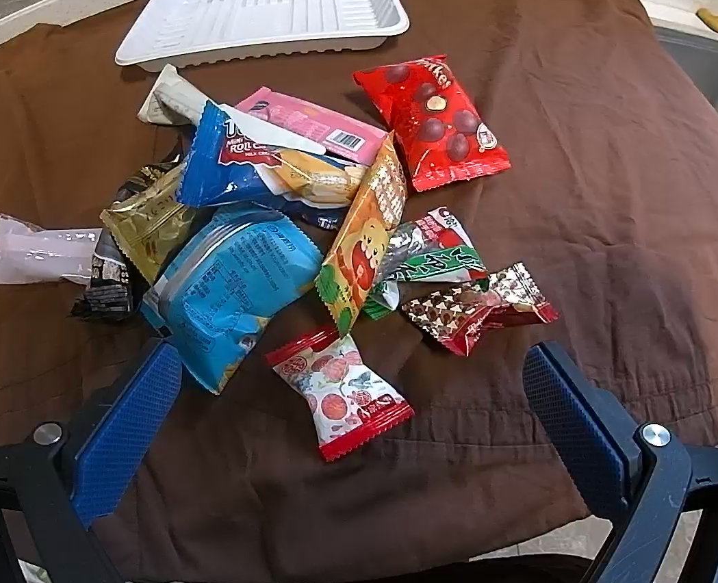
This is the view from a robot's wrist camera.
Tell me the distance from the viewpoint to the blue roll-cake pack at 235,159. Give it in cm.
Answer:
23.9 centimetres.
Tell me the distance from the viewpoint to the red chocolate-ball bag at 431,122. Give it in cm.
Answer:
29.6 centimetres.
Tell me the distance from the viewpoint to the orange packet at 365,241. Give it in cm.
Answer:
24.7 centimetres.
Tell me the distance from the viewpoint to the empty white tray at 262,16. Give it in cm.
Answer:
44.2 centimetres.
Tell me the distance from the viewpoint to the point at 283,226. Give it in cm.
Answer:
25.3 centimetres.
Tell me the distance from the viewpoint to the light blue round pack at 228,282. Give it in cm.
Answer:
24.0 centimetres.
